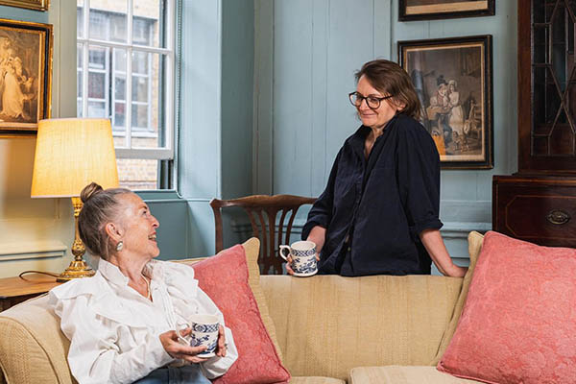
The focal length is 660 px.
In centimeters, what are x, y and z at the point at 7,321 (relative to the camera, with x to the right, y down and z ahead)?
(-63, 29, 149)

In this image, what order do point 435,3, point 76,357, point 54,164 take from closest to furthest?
point 76,357, point 54,164, point 435,3

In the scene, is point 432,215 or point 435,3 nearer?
point 432,215

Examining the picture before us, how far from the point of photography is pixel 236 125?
153 inches

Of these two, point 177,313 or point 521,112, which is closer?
point 177,313

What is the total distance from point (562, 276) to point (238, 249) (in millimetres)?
1004

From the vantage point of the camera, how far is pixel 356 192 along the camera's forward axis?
2.43m

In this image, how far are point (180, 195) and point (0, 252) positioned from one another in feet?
4.18

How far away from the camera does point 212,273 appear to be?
1979 mm

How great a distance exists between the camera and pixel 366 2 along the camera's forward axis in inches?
148

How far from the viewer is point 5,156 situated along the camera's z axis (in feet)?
8.95

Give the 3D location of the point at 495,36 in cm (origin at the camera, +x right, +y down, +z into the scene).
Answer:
(111, -83, 351)

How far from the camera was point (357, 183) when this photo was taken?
95.7 inches

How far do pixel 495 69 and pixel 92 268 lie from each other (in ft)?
7.53

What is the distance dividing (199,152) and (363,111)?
1.58 m

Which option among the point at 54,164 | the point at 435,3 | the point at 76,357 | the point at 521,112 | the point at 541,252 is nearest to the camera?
the point at 76,357

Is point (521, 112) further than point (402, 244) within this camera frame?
Yes

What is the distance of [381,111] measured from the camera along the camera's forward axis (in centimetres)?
239

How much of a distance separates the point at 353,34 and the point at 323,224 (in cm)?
160

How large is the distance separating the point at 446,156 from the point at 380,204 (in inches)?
55.0

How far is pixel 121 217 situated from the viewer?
173 centimetres

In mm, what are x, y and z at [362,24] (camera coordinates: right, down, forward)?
(426, -960, 3771)

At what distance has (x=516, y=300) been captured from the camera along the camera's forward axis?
2.01m
